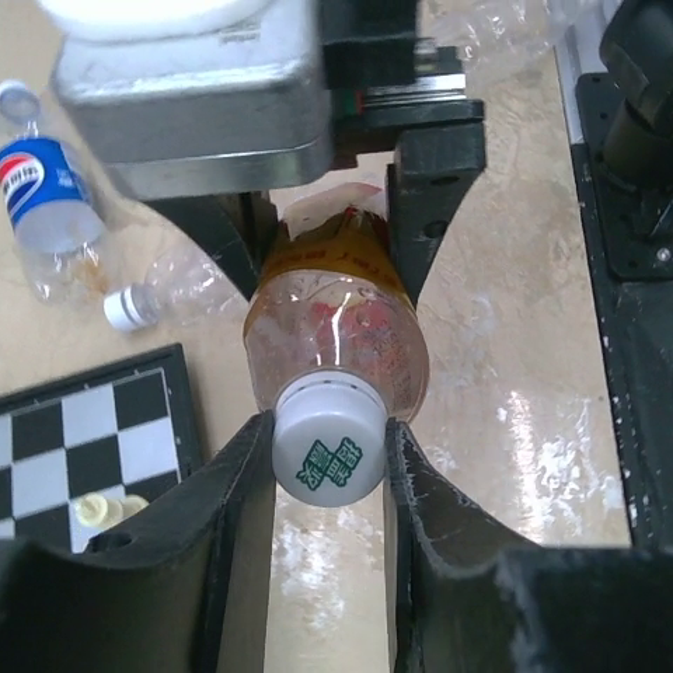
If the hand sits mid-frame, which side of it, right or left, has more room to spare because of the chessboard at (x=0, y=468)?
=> right
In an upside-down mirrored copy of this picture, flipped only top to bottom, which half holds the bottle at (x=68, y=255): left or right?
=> left
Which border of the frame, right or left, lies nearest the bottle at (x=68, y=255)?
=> left
